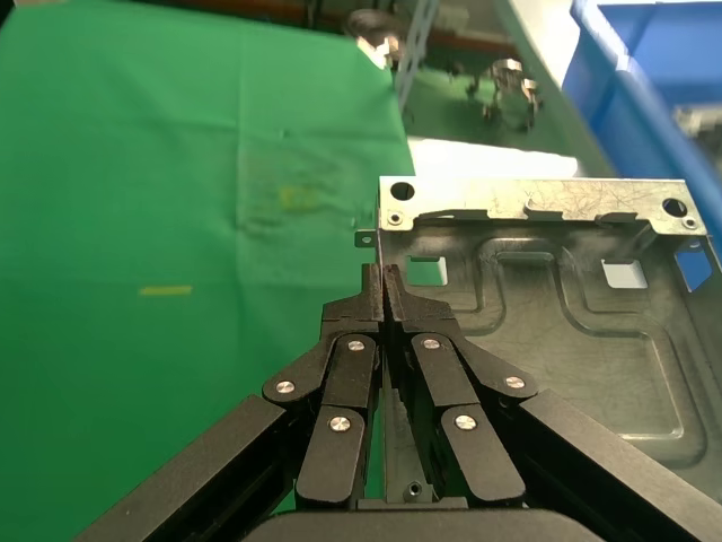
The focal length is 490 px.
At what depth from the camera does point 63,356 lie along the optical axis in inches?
16.12

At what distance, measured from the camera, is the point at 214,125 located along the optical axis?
61.1 cm

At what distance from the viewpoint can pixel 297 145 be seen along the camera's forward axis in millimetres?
629

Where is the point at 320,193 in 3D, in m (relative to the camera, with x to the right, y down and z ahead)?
(-0.048, -0.093, 0.593)

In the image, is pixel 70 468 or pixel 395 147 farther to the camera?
pixel 395 147

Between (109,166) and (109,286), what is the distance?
15.5 centimetres

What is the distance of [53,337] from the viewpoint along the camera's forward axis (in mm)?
416

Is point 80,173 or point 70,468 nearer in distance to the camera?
point 70,468

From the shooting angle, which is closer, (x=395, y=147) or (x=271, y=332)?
(x=271, y=332)

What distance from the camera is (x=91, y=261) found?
0.47 metres

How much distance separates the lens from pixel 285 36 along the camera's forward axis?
759 mm

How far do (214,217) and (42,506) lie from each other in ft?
0.99

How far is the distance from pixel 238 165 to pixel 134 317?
0.743 ft

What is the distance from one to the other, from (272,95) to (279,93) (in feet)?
0.04

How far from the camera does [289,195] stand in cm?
57.8

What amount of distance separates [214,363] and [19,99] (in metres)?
0.39

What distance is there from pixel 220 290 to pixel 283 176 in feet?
0.58

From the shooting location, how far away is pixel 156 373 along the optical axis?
42.3cm

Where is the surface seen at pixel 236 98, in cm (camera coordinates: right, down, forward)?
(-16.4, -22.7, 64.8)

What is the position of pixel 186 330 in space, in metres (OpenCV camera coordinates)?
(-0.161, 0.055, 0.452)

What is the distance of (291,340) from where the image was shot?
1.559ft
